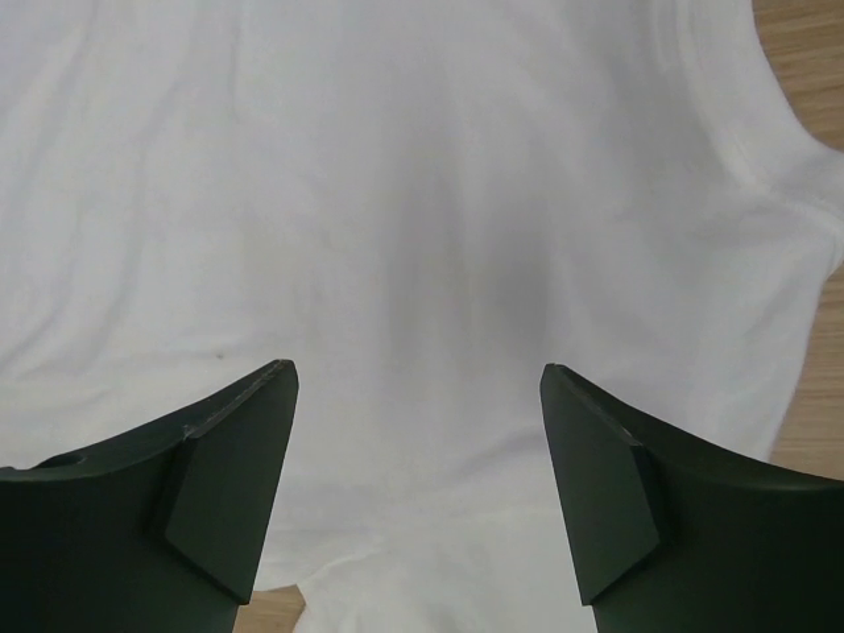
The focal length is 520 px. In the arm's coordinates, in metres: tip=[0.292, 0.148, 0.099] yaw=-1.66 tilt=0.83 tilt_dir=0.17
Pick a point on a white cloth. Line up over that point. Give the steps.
White cloth: at (426, 201)
Where the gripper would land: (469, 340)
Gap right in the picture ≈ -0.021 m
Gap up in the picture ≈ 0.062 m
Picture right, in the arm's axes = (cos(yaw), sin(yaw)) = (cos(-1.66), sin(-1.66)) = (-0.089, -0.996)
Picture up, in the arm's axes = (-sin(yaw), cos(yaw)) = (0.996, -0.089)
Move = gap right × picture right + gap up × picture up = -0.021 × (-0.089, -0.996) + 0.062 × (0.996, -0.089) = (0.064, 0.015) m
Goal = tip + move = (0.292, 0.148) + (0.064, 0.015) = (0.356, 0.163) m
Length of the move = √(0.064² + 0.015²) = 0.066 m
Already lined up (within 0.02 m)? 0.066 ≥ 0.02, so no
